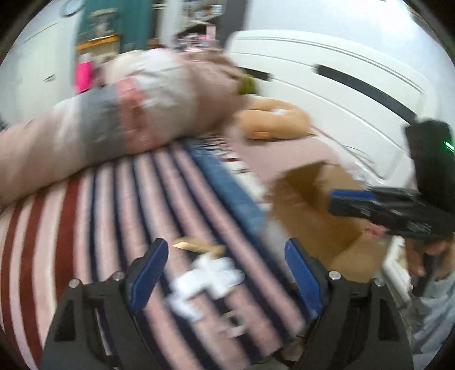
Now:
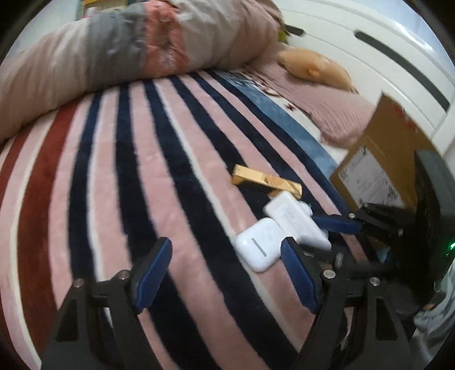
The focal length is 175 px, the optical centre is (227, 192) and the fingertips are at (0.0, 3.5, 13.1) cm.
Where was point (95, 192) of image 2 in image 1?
[100, 254]
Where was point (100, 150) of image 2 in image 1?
[101, 224]
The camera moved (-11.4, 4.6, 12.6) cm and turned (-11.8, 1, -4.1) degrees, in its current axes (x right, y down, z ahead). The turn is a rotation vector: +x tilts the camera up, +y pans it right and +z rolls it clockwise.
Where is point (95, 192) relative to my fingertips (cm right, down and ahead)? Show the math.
Match in image 1: (100, 254)
Lens distortion: too large to triangulate
Estimated depth ≈ 16.1 cm
Right of the camera ≈ -15.2 cm
Down from the camera ≈ 0.0 cm
Offset = (right, down, depth) − fingertips = (-15.2, 0.0, 16.1) − (0.0, 3.5, 13.1) = (-15.2, -3.5, 3.0) cm
Would closing now pinch that exact spot? no
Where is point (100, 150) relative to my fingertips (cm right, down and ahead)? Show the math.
Match in image 1: (101, 224)
Lens distortion: too large to triangulate
Estimated depth ≈ 20.0 cm
Right of the camera ≈ -18.5 cm
Down from the camera ≈ -6.2 cm
Offset = (right, down, depth) − fingertips = (-18.5, -6.2, 20.0) − (0.0, 3.5, 13.1) = (-18.5, -9.7, 6.9) cm
Would closing now pinch that exact spot? no
